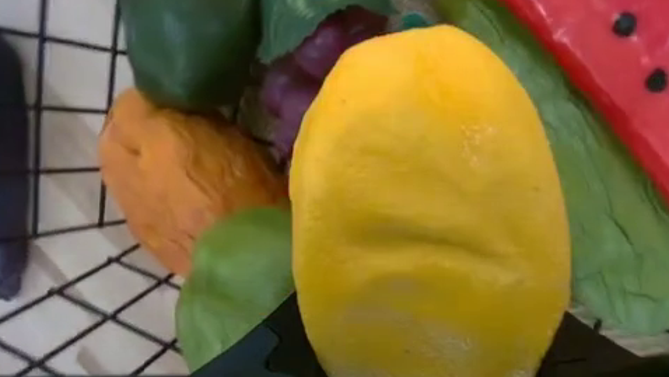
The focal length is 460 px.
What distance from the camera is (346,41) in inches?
5.47

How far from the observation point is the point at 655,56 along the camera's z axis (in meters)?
0.106

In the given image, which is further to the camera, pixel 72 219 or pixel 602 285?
pixel 72 219

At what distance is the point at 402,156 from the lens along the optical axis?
2.66 inches

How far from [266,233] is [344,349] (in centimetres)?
5.3

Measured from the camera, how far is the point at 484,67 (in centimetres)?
7.0

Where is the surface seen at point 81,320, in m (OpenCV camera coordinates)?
(-0.158, 0.082, 0.284)

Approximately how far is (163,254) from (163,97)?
62 millimetres

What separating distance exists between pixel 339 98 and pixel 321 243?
2.3cm

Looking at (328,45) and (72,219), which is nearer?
(328,45)

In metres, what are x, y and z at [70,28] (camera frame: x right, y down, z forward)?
(-0.144, -0.087, 0.255)

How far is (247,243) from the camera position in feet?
0.389

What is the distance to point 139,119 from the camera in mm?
168

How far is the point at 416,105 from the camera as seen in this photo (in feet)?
0.222

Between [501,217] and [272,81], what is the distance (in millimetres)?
106

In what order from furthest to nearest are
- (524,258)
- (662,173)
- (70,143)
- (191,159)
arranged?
(70,143) > (191,159) > (662,173) > (524,258)

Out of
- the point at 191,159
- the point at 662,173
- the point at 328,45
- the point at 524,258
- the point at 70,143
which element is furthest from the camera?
the point at 70,143

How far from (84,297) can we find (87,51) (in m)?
0.145

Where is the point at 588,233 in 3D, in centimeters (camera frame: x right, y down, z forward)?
(7.2, 1.3, 12.5)

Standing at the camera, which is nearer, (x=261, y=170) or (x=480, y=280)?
(x=480, y=280)

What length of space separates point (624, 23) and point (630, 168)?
1.45 inches

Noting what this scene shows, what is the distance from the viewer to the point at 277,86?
0.499 ft

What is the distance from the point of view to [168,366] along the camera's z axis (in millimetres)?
259
